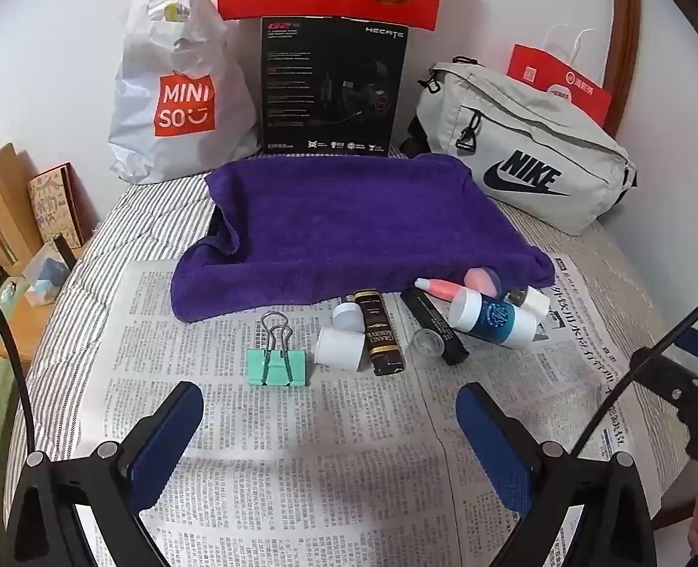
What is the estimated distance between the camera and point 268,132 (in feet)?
1.387

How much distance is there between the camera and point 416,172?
0.403 metres

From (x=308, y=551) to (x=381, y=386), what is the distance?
0.419 ft

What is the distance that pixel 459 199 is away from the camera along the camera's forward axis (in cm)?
39.3

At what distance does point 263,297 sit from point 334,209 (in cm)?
15.3

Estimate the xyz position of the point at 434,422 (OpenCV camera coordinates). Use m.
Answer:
(0.062, 0.097, 0.191)

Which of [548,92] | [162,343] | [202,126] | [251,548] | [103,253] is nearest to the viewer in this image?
[251,548]

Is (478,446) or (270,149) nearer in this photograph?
(478,446)

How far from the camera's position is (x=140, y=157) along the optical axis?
33.7 centimetres

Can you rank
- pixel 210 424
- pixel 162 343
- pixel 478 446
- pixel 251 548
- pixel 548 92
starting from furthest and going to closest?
pixel 548 92, pixel 162 343, pixel 210 424, pixel 251 548, pixel 478 446

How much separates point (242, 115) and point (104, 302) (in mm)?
315

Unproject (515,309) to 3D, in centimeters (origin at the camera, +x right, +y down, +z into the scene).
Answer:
(14.2, 2.0, 22.8)

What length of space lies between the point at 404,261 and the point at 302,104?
1.027ft

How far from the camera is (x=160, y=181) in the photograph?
37.7 cm

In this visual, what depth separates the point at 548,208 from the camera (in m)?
0.391

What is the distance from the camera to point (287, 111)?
0.403m

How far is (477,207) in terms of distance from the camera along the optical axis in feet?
1.199

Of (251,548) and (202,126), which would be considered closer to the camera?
(251,548)

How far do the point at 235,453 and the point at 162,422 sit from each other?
0.116 metres

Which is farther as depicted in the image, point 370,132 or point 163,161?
point 370,132

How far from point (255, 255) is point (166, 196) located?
0.673 feet

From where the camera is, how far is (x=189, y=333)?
221 mm

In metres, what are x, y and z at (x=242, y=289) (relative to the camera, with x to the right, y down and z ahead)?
(-0.085, 0.005, 0.233)
